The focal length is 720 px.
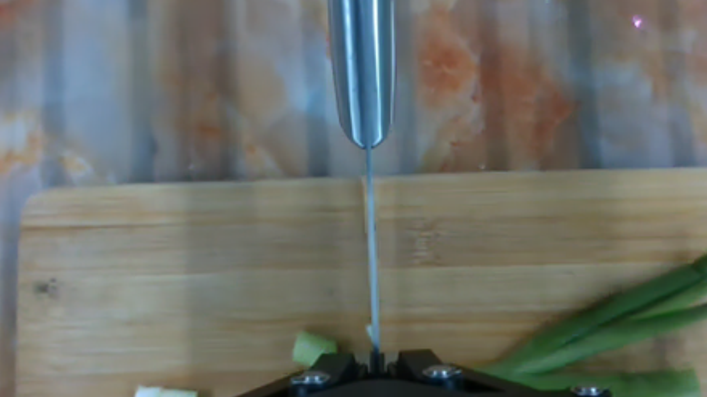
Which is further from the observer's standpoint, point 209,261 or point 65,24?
point 65,24

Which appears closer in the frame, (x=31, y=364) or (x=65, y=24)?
(x=31, y=364)

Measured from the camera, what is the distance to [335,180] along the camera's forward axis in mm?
313

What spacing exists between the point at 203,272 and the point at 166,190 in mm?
39

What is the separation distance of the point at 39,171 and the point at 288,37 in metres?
0.129

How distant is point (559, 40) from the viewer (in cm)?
32.4

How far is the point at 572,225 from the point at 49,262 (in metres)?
0.223

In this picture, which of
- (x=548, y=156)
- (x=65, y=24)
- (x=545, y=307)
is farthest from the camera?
(x=65, y=24)

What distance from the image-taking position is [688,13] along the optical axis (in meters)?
0.320

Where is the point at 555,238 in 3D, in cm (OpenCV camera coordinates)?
(8.4, 1.7, 30.1)

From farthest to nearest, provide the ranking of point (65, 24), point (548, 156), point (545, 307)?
point (65, 24), point (548, 156), point (545, 307)

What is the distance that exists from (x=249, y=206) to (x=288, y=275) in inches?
1.34

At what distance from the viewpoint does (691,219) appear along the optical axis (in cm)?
29.7

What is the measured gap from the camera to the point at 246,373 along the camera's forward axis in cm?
30.7

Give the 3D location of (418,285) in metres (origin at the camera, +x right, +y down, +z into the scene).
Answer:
(0.027, 0.036, 0.305)

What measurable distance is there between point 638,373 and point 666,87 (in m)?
0.125

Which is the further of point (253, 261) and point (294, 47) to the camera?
point (294, 47)

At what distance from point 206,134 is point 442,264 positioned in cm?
12.3

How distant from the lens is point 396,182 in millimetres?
310

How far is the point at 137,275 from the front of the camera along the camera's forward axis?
1.033ft

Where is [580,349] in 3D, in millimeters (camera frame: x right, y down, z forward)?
(92, 61, 292)

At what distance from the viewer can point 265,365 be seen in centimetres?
30.7

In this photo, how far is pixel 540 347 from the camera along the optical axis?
29.5 cm
